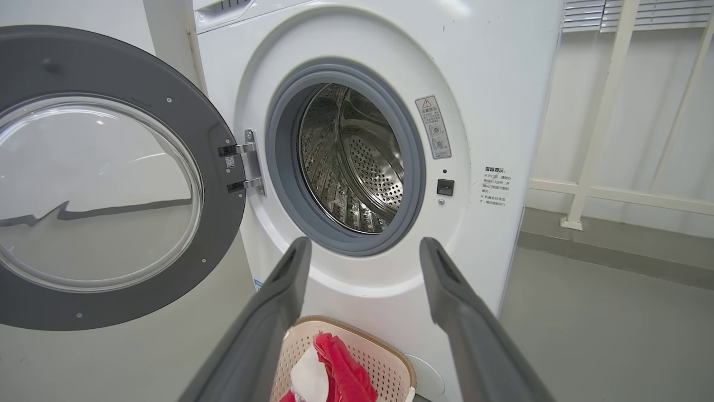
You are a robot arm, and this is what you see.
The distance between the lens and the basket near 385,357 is 55.2 centimeters.
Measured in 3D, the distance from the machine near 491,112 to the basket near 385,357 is 47.5 centimeters.
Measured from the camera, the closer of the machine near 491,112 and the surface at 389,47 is the machine near 491,112.
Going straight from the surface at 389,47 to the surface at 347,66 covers 7.3 centimeters.
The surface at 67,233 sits 41.3 centimeters from the camera.
